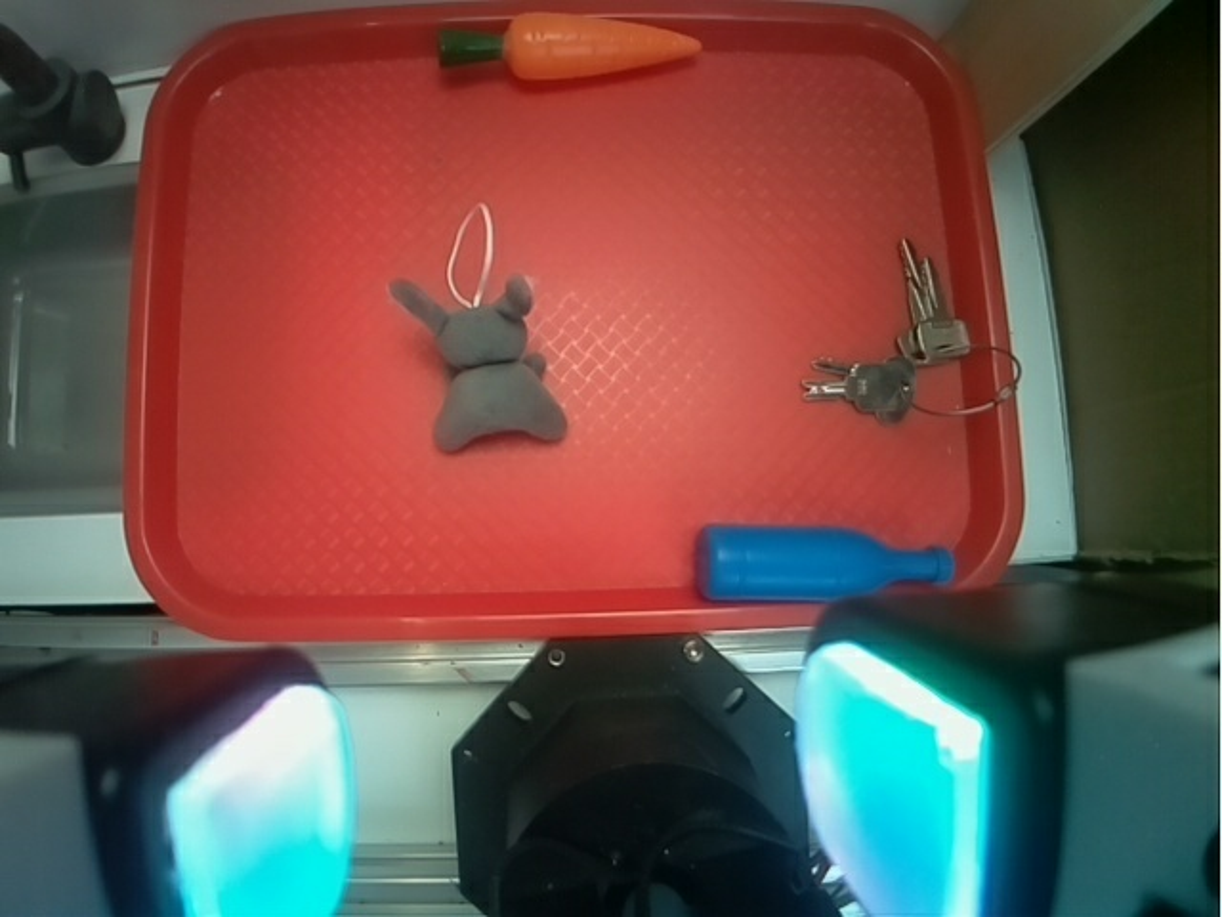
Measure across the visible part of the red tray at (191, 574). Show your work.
Actual size ≈ 40.3 cm
Edges: (130, 331), (1002, 304)
Apparent size = √((1002 - 130)² + (331 - 304)²) = 872 px
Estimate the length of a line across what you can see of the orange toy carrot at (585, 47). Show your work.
Actual size ≈ 12.5 cm
Edges: (440, 47), (699, 47)
Apparent size = 699 - 440 = 259 px
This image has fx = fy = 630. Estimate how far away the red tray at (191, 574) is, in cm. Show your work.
Distance = focal length × actual size / apparent size = 630 × 40.3 / 872 = 29.1 cm
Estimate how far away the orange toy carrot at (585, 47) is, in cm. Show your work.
Distance = focal length × actual size / apparent size = 630 × 12.5 / 259 = 30.4 cm
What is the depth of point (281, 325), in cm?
28.9
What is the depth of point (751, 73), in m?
0.31
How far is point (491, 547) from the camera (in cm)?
28.5
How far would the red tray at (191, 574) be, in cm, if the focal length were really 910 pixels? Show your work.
Distance = focal length × actual size / apparent size = 910 × 40.3 / 872 = 42.1 cm
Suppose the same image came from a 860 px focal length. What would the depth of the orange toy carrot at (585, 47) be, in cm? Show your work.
Distance = focal length × actual size / apparent size = 860 × 12.5 / 259 = 41.5 cm
